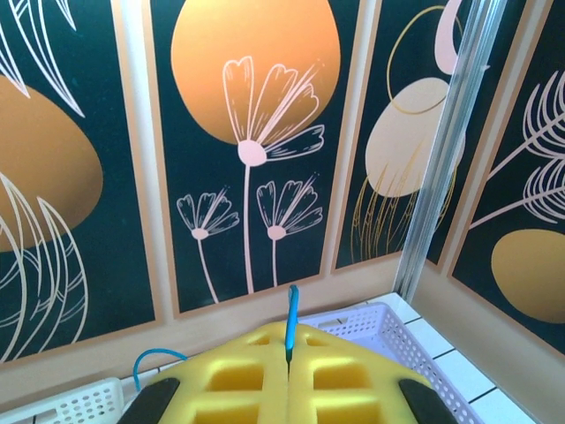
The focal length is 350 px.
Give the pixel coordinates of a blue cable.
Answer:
(292,309)

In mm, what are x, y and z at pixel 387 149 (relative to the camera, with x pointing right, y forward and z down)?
(214, 697, -128)

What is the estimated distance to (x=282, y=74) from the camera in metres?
0.525

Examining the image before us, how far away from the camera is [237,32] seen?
1.534 feet

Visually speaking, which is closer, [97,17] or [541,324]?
[97,17]

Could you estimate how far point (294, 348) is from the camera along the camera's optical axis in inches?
3.04

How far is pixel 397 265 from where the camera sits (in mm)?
904

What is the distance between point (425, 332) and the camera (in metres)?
0.793

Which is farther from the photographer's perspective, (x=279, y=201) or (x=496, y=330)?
(x=496, y=330)

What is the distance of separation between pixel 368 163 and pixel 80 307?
56.8 cm

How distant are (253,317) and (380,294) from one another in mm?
371

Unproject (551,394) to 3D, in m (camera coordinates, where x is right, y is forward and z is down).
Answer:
(0.510, 0.653, 0.340)

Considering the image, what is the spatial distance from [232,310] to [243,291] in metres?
0.046

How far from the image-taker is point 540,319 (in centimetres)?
65.1

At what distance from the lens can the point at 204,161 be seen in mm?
531

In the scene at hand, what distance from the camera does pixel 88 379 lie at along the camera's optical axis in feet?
2.023

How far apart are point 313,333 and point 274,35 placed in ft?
1.625
